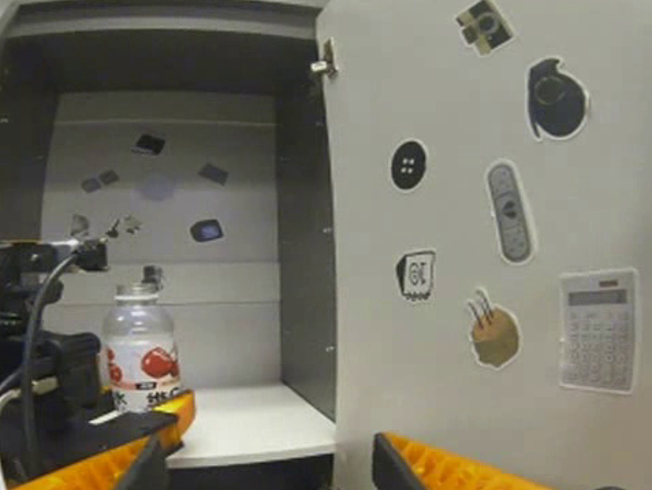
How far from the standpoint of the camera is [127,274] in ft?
2.104

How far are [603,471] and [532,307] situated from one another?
0.095 metres

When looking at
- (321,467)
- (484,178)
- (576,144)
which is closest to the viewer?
(576,144)

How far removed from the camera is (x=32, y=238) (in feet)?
1.767

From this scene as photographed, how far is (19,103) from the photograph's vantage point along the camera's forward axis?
0.432 meters

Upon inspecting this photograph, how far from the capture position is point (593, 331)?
6.10 inches

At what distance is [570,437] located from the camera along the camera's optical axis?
0.155 meters

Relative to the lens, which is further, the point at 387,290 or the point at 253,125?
the point at 253,125

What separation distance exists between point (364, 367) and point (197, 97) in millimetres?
624

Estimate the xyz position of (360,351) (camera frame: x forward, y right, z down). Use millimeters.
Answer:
(370, 32, 105)

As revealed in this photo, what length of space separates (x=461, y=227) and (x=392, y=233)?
0.082m

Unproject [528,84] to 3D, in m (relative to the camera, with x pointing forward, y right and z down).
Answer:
(0.188, 0.104, -0.092)

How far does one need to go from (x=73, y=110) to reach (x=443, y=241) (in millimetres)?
688

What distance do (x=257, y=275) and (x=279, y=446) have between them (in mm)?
365

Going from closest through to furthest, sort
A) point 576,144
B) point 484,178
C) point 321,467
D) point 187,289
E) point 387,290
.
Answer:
point 576,144
point 484,178
point 387,290
point 321,467
point 187,289

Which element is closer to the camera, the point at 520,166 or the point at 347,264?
the point at 520,166

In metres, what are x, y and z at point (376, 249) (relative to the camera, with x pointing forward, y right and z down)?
(0.347, 0.041, 0.004)

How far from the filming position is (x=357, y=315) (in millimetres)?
378

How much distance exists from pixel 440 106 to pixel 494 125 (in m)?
0.055

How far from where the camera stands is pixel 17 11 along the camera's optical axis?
1.170 feet

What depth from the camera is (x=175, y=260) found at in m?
0.673

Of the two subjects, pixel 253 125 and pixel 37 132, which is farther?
pixel 253 125

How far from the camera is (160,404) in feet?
1.211
